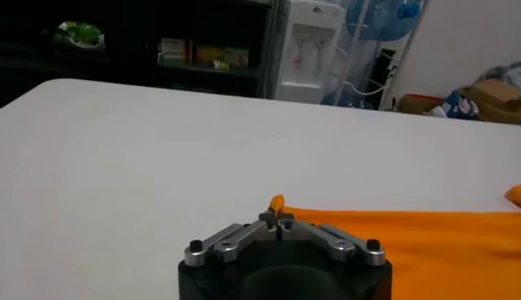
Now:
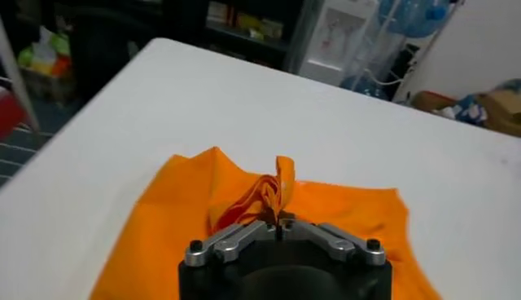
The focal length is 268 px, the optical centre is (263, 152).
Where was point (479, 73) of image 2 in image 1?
[459, 67]
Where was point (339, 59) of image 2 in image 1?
[315, 76]
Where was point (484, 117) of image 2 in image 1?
[477, 110]
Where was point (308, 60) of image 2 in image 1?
[281, 83]
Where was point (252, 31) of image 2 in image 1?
[216, 62]
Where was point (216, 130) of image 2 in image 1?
[124, 231]
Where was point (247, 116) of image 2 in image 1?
[193, 185]
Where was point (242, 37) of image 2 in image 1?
[206, 70]
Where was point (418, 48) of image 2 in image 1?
[394, 52]
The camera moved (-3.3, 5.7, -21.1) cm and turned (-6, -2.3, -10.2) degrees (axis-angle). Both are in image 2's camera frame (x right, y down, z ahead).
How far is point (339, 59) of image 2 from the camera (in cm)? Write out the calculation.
In image 1: (315, 76)
Lens distortion: small
Corrected for the turn = (315, 76) rotated by (6, 2.3, 10.2) degrees = (344, 56)
Disparity in x = 344 - 339 = 5 px, too small to triangulate
Depth ~ 168.7 cm
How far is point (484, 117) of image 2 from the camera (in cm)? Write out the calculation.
In image 1: (477, 110)
Lens distortion: small
Corrected for the turn = (477, 110) rotated by (6, 2.3, 10.2) degrees = (505, 121)
Disparity in x = 505 - 484 = 21 px
Pixels from centre = 505 - 263 = 242 px
Depth = (focal length * move right - pixels from centre * move ahead) / disparity = (268 * (-3.3) - 242 * (-21.1)) / 21 = (-884.4 - (-5106.2)) / 21 = 4221.8 / 21 = 201.0 cm
